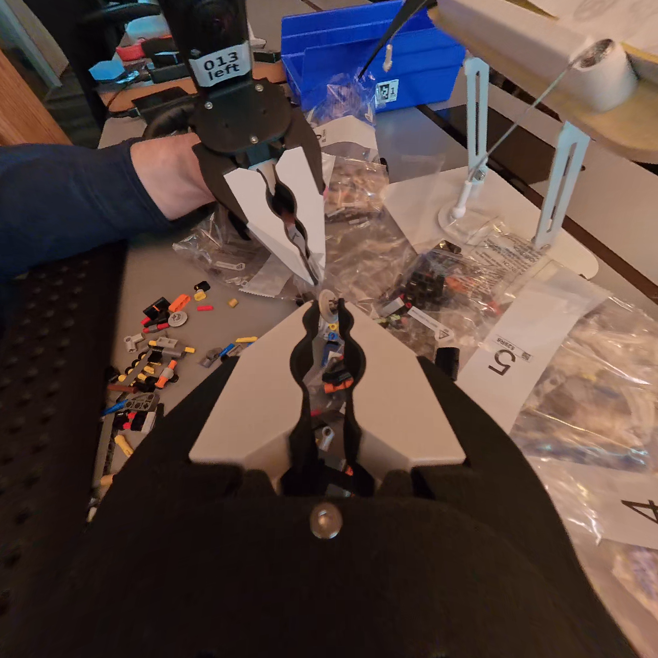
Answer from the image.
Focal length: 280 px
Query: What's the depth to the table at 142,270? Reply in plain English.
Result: The camera sees the table at 142,270 at a depth of 32.5cm.
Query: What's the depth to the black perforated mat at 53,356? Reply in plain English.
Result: The camera sees the black perforated mat at 53,356 at a depth of 24.0cm.
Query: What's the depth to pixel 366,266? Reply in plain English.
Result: The camera sees pixel 366,266 at a depth of 29.0cm.
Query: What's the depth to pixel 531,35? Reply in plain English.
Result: The camera sees pixel 531,35 at a depth of 15.5cm.
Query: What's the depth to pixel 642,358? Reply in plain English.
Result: The camera sees pixel 642,358 at a depth of 18.9cm.
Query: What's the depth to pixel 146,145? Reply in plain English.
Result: The camera sees pixel 146,145 at a depth of 26.4cm.
